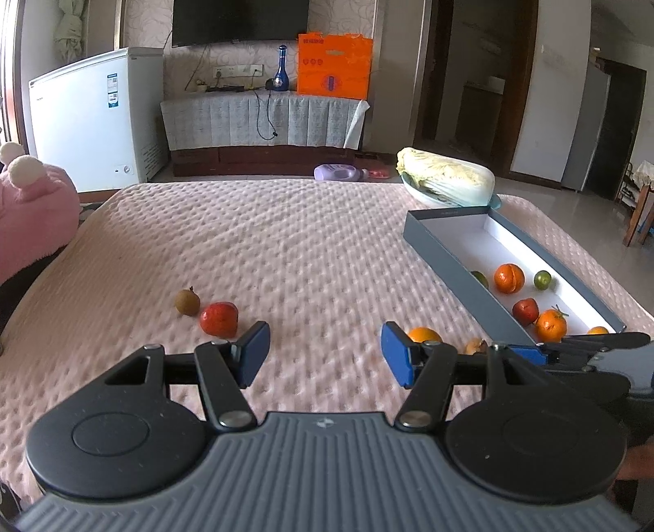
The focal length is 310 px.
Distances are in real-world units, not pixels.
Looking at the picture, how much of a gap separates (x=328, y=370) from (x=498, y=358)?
180 millimetres

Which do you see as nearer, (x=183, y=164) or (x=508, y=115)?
(x=183, y=164)

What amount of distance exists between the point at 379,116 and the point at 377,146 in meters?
0.23

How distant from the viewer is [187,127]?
1576 millimetres

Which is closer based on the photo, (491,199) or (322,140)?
(491,199)

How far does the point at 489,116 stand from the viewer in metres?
2.55

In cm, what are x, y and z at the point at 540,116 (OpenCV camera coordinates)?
(190.1, -124.2, 199.8)

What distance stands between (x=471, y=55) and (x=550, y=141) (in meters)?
1.37

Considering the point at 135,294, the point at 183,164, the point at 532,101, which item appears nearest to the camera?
the point at 135,294

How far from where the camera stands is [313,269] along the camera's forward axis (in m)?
0.36

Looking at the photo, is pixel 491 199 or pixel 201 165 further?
pixel 201 165

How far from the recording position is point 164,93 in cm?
171.5

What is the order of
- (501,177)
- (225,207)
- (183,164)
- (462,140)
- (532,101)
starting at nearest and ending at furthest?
(225,207), (183,164), (532,101), (501,177), (462,140)

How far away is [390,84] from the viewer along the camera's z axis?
186.6 cm

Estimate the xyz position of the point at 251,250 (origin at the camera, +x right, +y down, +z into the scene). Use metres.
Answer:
(-0.093, -0.008, 0.375)

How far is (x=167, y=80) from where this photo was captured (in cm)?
167.7

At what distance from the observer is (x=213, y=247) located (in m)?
0.37

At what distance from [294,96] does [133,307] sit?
1.59m

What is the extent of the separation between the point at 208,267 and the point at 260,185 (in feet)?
0.80

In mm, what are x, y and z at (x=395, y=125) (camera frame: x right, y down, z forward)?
(508, -961, 2057)

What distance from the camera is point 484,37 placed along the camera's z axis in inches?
96.78

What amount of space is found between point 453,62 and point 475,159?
121.2 cm

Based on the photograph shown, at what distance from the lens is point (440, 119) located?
122.18 inches
